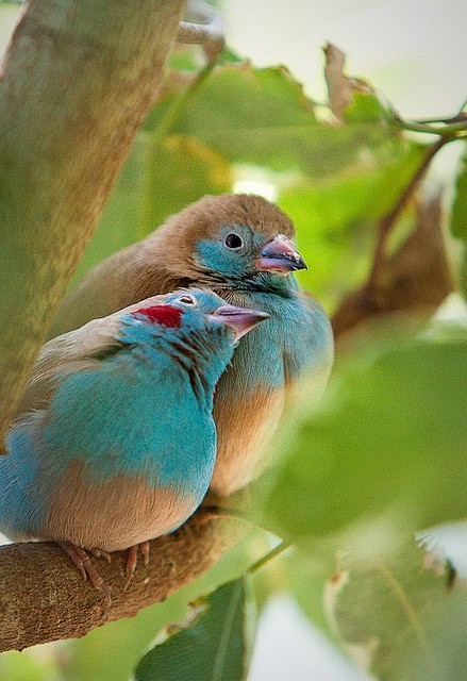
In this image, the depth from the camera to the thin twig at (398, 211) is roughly 0.35 m.
